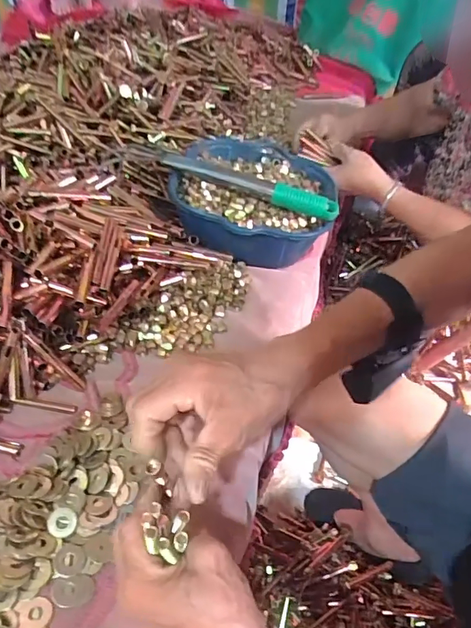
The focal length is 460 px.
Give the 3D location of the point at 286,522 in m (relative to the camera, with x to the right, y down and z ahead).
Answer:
(0.093, 0.387, 0.808)

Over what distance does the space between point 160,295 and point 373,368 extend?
282mm

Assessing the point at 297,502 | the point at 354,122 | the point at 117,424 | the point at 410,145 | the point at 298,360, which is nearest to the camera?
the point at 298,360

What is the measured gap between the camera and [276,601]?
610 millimetres

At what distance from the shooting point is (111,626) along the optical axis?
32.4cm

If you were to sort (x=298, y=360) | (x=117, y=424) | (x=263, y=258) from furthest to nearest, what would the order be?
(x=263, y=258)
(x=117, y=424)
(x=298, y=360)

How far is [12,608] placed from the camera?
1.068 feet

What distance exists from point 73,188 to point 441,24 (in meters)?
1.011

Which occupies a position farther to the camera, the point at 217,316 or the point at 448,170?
the point at 448,170

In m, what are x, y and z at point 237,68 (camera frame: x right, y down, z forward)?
(0.003, -0.527, 1.101)

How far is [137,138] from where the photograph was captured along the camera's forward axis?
795 millimetres

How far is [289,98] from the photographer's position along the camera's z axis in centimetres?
116.8

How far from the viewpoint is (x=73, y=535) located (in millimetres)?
368

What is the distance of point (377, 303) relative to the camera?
1.257 ft

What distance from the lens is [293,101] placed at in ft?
3.821

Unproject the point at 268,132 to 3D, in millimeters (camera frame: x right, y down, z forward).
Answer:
(65, -354, 987)

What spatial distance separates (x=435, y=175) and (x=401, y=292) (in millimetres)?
645

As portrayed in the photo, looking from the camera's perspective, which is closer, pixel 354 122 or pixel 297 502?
pixel 297 502

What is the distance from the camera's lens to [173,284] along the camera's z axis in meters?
0.582

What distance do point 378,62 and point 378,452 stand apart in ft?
3.620

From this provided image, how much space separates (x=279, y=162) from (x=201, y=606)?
61.7cm

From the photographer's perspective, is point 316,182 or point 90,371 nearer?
point 90,371

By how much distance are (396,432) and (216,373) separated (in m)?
0.234
